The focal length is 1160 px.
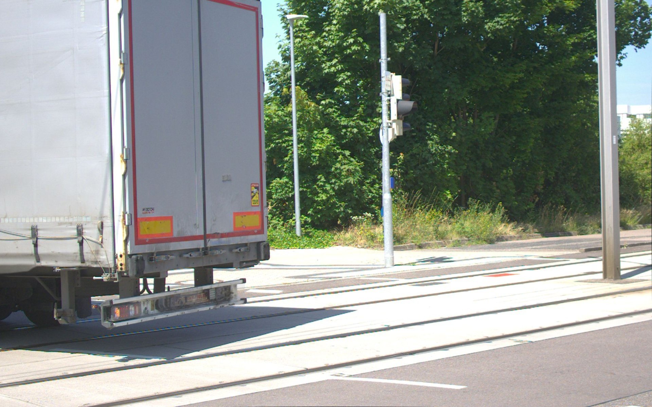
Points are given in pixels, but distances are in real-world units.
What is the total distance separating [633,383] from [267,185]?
15.2 feet

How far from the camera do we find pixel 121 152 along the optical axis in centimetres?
1063

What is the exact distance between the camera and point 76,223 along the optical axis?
1105cm

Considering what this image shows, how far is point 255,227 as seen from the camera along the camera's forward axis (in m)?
11.9

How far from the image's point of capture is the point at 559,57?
3229cm

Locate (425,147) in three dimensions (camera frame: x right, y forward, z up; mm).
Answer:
(2592, 29745, 1310)

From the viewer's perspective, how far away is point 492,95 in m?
31.1

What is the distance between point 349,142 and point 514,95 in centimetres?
551

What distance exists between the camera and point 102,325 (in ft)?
37.5

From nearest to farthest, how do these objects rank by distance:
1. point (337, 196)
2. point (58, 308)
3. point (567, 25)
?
point (58, 308) → point (337, 196) → point (567, 25)

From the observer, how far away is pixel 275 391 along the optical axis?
9.39 m

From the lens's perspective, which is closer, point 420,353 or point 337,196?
point 420,353

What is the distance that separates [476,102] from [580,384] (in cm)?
2257

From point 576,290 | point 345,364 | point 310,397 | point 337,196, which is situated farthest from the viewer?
point 337,196

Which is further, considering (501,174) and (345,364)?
(501,174)

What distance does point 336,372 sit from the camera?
33.4 ft

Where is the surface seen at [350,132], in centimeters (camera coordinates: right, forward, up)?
(67, 2869, 164)

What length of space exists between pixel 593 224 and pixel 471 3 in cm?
768

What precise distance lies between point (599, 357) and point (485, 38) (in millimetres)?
21071

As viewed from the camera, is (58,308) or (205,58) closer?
(205,58)

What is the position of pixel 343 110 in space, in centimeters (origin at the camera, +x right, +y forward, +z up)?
(50, 2890, 220)

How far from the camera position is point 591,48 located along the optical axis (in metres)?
32.2

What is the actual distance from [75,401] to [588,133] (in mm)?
27778
